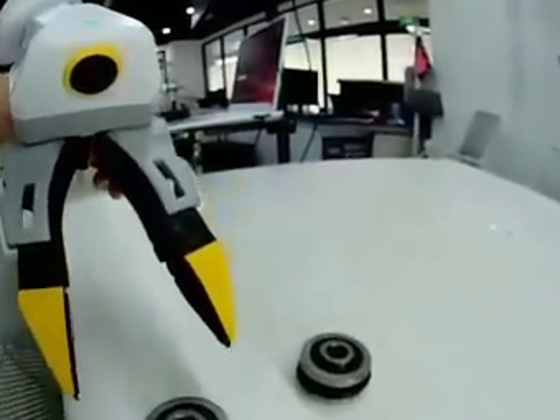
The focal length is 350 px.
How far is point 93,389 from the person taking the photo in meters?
0.16

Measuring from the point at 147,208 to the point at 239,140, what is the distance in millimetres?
2294

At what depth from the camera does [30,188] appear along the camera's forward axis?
0.14 meters

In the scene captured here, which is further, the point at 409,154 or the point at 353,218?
the point at 409,154

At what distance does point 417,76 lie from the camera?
2.20 m

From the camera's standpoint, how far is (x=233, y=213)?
1.495 ft

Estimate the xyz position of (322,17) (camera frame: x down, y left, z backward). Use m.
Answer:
(-2.218, -0.576, -3.547)

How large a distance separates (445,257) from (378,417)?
0.25 meters

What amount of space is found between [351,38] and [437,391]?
147.61 inches

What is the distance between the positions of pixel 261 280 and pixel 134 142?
0.549 ft

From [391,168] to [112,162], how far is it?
0.72 m

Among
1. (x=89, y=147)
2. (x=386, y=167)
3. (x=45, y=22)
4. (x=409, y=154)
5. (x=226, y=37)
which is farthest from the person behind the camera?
(x=226, y=37)

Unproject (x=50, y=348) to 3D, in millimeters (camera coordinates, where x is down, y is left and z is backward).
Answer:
(55, 95, -113)

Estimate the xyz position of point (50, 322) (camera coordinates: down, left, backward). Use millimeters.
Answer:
(44, 95, -116)

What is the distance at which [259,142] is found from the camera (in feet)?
7.29

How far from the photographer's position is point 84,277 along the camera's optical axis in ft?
0.94

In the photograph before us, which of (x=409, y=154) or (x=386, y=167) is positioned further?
(x=409, y=154)

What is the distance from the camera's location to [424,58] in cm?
214.7

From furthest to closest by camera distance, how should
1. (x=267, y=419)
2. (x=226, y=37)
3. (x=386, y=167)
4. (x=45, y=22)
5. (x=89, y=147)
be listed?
(x=226, y=37), (x=386, y=167), (x=89, y=147), (x=267, y=419), (x=45, y=22)

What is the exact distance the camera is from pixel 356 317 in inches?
9.89

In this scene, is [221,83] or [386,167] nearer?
[386,167]

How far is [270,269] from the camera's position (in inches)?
12.32

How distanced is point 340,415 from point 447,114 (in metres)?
2.37
